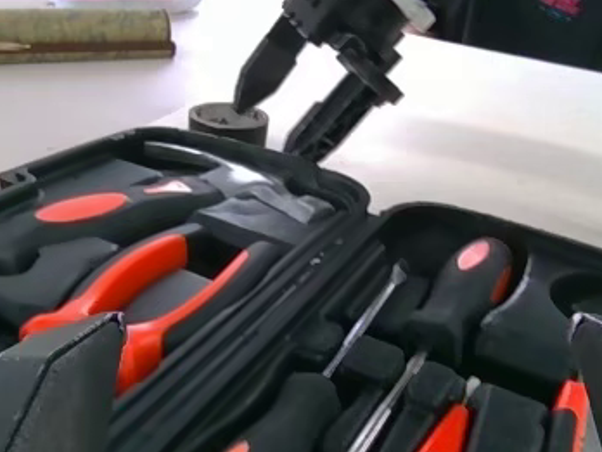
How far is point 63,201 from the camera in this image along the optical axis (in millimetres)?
282

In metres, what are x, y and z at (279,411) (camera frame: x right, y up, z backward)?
(-0.006, -0.053, -0.192)

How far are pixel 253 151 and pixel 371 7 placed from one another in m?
0.093

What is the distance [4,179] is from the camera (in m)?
0.297

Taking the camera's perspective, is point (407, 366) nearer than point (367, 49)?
Yes

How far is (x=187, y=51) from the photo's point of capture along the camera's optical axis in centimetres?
64.1

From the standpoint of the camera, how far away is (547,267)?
0.291 m

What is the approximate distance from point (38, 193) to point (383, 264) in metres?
0.150

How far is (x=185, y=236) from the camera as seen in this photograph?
28.0cm

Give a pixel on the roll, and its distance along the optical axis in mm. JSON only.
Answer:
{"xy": [229, 123], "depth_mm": 426}

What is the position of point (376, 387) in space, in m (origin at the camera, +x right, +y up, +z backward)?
(0.024, -0.051, -0.213)

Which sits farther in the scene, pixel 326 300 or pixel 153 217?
pixel 153 217

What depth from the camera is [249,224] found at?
29.2 centimetres

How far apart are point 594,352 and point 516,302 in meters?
0.170

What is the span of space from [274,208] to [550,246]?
0.405ft

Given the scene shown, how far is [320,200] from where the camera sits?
1.102 feet

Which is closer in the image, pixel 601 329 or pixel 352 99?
pixel 601 329

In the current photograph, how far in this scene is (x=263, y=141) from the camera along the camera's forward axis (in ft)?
1.424
